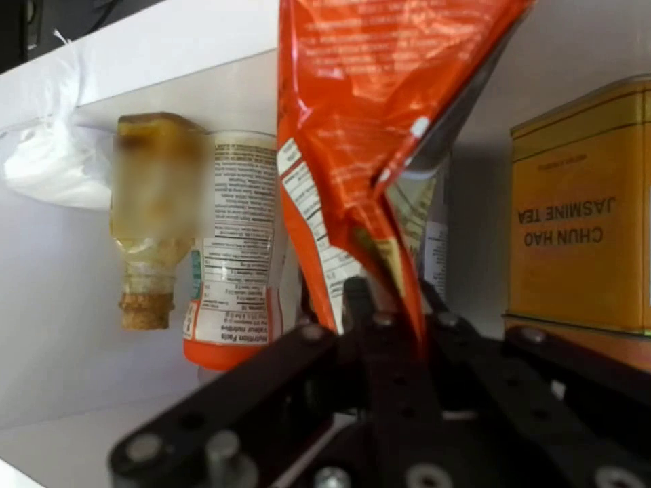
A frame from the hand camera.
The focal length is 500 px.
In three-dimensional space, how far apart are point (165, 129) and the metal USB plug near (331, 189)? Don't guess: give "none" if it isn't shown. none
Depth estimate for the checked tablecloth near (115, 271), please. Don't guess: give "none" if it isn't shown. none
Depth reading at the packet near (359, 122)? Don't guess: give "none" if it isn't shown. Roughly 0.131 m
